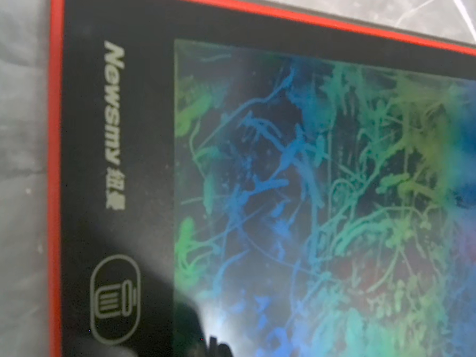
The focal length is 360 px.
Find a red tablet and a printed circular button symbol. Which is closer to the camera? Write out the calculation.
Red tablet: pixel (296, 167), depth: about 10.9 cm
Printed circular button symbol: pixel (114, 320), depth: about 8.7 cm
Comparison: 8.7 < 10.9
Closer to the camera: printed circular button symbol
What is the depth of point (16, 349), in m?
0.081
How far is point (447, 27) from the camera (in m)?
0.141
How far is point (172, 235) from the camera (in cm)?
9.2
